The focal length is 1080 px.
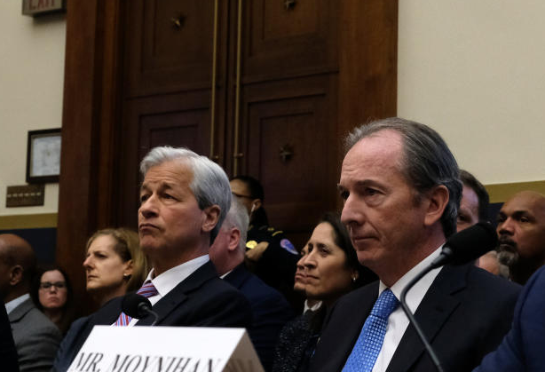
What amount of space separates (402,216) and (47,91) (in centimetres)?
455

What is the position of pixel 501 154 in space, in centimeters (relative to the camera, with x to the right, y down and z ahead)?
(105, -14, 502)

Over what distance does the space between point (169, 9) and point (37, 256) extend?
1691 millimetres

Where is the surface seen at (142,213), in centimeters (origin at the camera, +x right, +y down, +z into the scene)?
(-38, 8, 319)

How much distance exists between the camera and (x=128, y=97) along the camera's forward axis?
256 inches

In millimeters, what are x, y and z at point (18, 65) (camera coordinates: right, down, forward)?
(-1602, -761, 6788)

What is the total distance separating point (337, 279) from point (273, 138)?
1965 mm

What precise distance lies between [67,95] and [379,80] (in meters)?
2.07

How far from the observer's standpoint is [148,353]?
59.2 inches

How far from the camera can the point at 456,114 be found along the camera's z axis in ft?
17.1

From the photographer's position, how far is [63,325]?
567 cm

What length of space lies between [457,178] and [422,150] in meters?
0.12

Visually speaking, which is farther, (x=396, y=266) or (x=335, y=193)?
(x=335, y=193)

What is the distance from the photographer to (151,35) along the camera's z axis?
21.1ft

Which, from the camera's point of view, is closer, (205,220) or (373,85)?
(205,220)

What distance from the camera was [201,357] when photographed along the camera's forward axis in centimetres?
142

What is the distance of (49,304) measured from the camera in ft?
18.8

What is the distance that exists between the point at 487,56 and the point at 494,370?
3.44 metres

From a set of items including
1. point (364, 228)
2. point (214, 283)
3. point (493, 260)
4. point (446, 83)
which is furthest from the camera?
point (446, 83)

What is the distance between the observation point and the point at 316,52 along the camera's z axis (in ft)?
19.0

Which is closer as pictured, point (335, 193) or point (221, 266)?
point (221, 266)

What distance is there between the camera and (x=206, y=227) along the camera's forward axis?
3.25 meters

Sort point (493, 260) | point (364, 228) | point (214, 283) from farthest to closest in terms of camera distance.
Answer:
point (493, 260) → point (214, 283) → point (364, 228)
